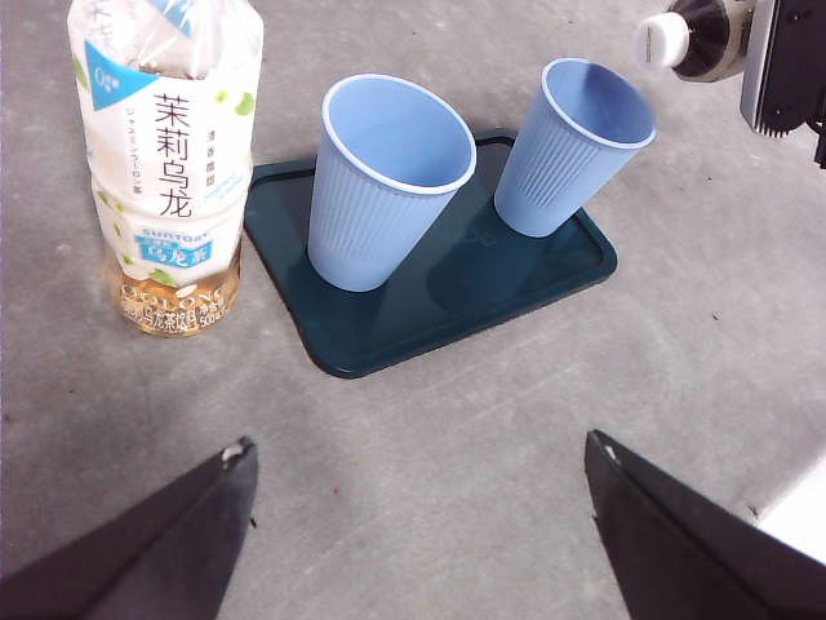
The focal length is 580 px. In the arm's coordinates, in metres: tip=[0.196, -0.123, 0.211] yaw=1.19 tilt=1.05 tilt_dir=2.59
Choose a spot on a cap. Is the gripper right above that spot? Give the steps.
Cap: at (671, 39)
Where the gripper would land: below the picture
Error right in the picture ≈ 0.147 m
Error up in the picture ≈ 0.272 m
Picture right, in the arm's axes = (cos(yaw), sin(yaw)) = (cos(1.19), sin(1.19)) = (0.372, 0.928)
Picture up, in the arm's axes = (-sin(yaw), cos(yaw)) = (-0.928, 0.372)
Move = error right · picture right + error up · picture up = 0.147 · (0.372, 0.928) + 0.272 · (-0.928, 0.372) = (-0.198, 0.238) m
Goal = tip + move = (0.196, -0.123) + (-0.198, 0.238) = (-0.002, 0.115) m
Distance to move = √((-0.198)² + 0.238²) = 0.310 m
Lined up (within 0.02 m)? 0.310 ≥ 0.02, so no
